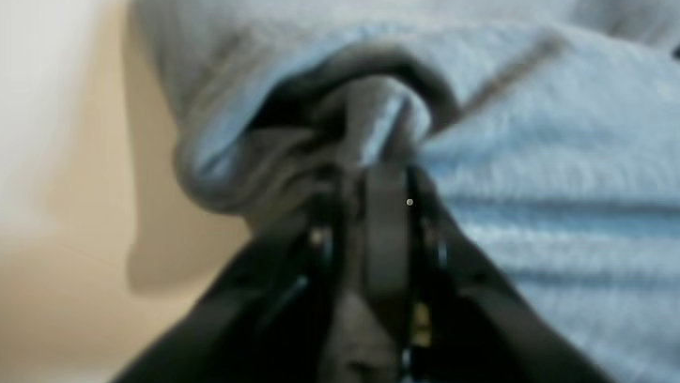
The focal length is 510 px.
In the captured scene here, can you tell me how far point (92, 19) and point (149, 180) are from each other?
0.218ft

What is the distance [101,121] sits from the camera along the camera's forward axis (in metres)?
0.20

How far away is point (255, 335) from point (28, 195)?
15.0cm

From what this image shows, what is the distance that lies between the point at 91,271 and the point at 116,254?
0.01 metres

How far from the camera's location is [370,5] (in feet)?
0.73

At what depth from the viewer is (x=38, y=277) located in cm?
18.3

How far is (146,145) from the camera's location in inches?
7.75

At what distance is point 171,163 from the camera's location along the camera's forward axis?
0.644 ft

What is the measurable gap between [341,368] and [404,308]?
17 millimetres

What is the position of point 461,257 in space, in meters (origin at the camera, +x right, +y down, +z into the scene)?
(0.022, 0.012, 0.091)

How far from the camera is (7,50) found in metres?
0.20

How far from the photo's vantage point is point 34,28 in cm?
20.0

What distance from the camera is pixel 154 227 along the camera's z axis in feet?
0.63

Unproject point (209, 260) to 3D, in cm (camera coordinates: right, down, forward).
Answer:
(-4.8, 2.6, 19.1)

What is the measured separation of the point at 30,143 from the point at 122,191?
3.6 cm

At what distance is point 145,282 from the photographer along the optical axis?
0.615 ft

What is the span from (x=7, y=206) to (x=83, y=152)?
32mm

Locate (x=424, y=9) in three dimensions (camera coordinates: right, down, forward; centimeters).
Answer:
(3.6, -7.7, 22.3)
